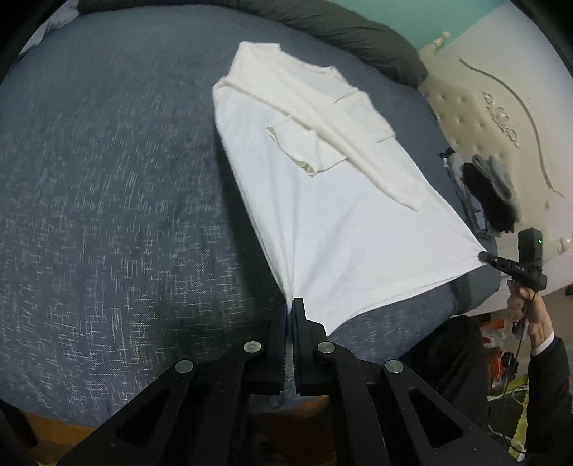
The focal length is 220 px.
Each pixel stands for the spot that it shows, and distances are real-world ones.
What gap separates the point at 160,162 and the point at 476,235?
2.981 feet

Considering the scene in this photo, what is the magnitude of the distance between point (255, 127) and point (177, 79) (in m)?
0.171

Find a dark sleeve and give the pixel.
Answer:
(548, 387)

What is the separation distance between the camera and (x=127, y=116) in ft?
0.648

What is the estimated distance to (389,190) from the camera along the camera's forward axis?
1.146 ft

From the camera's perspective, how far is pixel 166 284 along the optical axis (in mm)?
176

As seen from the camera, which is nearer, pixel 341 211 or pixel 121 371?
pixel 121 371

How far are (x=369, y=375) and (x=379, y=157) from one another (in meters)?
0.414

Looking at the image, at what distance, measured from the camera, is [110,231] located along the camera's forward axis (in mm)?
162

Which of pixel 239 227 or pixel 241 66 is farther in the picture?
pixel 241 66

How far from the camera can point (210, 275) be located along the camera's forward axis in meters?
0.202

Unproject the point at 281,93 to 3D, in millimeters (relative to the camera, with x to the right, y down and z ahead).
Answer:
(-11, -275, 336)

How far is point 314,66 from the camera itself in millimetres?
474

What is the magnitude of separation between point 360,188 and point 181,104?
0.990 feet

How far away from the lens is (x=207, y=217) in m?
0.222

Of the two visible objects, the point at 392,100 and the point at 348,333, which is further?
the point at 392,100

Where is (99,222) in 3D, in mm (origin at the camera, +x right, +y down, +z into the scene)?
(-185, -21, 157)

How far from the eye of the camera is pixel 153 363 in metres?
0.146

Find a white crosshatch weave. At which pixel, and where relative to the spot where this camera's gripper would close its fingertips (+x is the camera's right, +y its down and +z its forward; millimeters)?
(107, 200), offset (-184, -79, 36)

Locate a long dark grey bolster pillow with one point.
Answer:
[357, 32]
